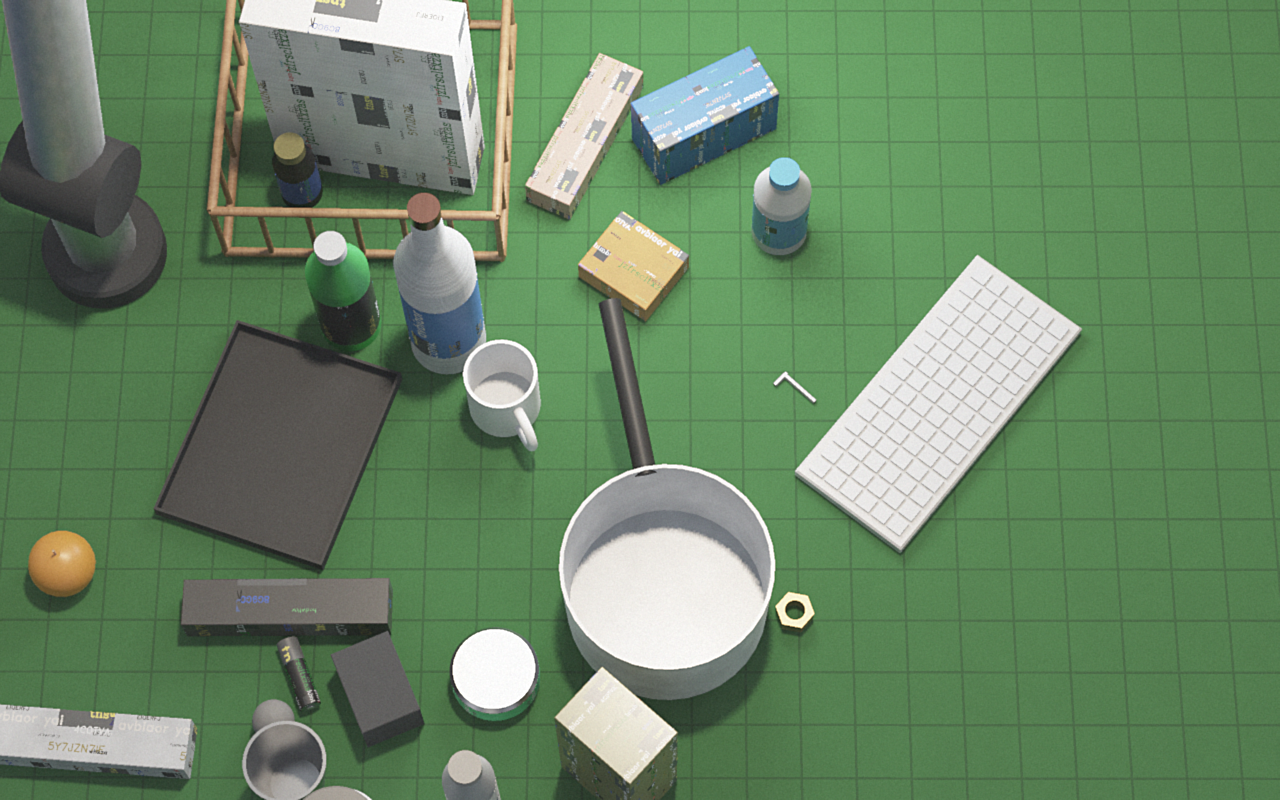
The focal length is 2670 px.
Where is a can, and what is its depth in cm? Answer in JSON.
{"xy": [494, 674], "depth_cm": 252.4}
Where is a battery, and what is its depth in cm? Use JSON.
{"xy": [298, 674], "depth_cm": 254.0}
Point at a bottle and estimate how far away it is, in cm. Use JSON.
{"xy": [469, 778], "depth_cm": 236.8}
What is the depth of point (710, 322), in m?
2.70
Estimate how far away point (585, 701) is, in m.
2.37
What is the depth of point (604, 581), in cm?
259.0
